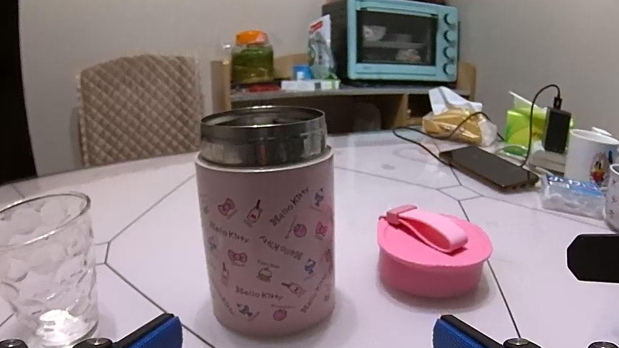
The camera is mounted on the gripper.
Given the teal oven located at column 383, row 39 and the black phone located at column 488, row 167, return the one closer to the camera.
black phone

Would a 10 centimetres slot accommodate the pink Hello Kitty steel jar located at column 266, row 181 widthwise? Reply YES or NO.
YES

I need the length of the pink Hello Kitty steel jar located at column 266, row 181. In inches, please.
5.6

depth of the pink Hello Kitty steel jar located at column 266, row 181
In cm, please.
19.5

